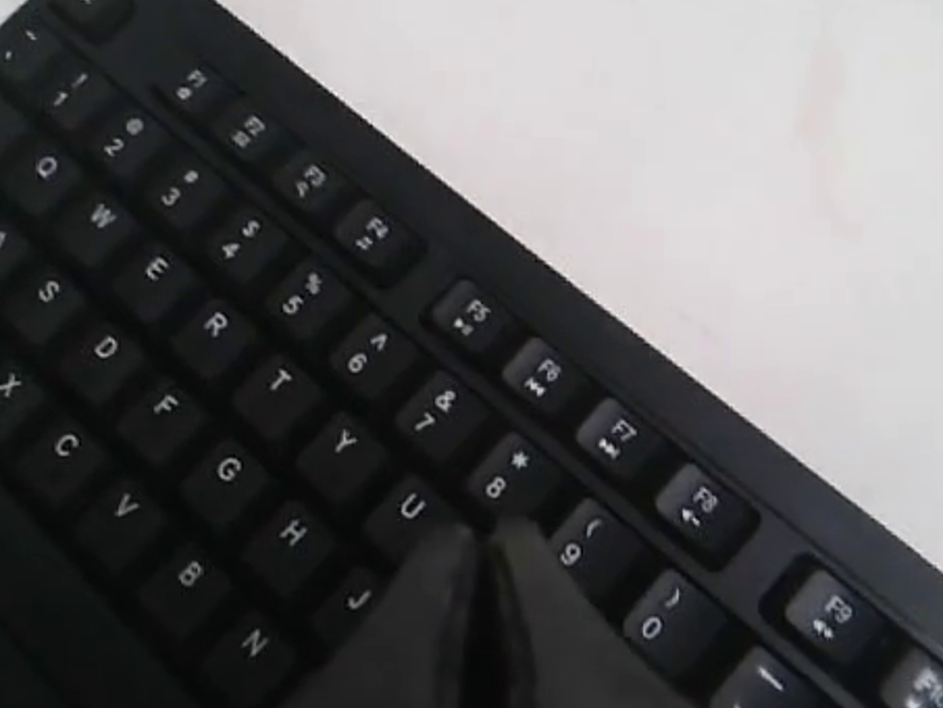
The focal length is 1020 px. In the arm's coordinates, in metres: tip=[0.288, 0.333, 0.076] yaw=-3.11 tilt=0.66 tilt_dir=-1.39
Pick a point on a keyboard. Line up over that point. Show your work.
Keyboard: at (161, 352)
Spot straight below the gripper: (506, 657)
Offset right in the image: about -0.071 m
Offset up in the image: about 0.060 m
Image right, in the arm's axes = (cos(yaw), sin(yaw)) = (cos(-3.11), sin(-3.11)) = (-1.000, -0.032)
Image up, in the arm's axes = (-sin(yaw), cos(yaw)) = (0.032, -1.000)
Move = offset right * image right + offset up * image up = -0.071 * (-1.000, -0.032) + 0.060 * (0.032, -1.000) = (0.073, -0.058) m
Goal = tip + move = (0.288, 0.333) + (0.073, -0.058) = (0.361, 0.275) m
Distance to move = sqrt(0.073^2 + (-0.058)^2) = 0.093 m
Already lined up (within 0.02 m)? 0.093 >= 0.02, so no
